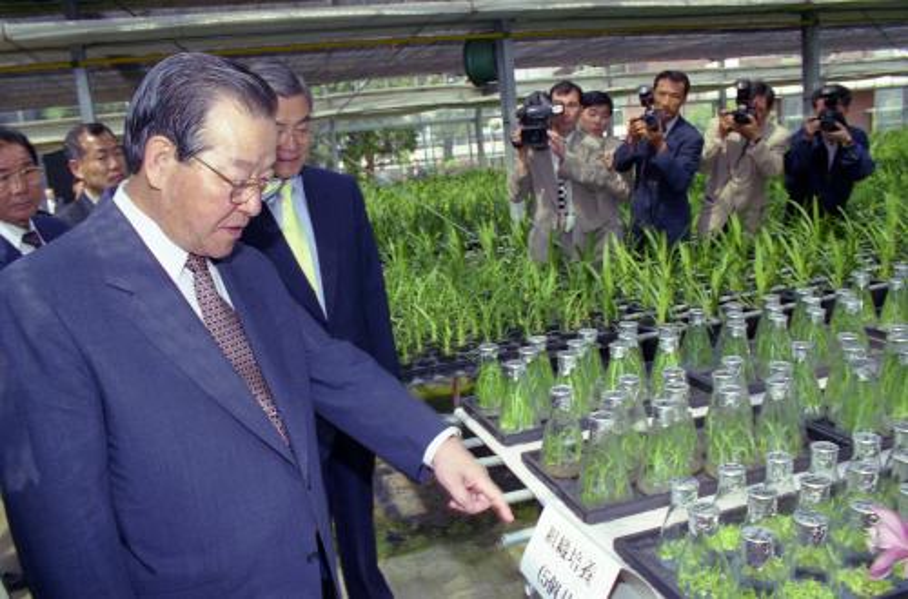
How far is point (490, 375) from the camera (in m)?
1.89
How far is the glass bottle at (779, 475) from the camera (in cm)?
117.6
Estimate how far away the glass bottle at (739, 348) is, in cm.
180.8
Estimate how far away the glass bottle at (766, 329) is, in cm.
185.0
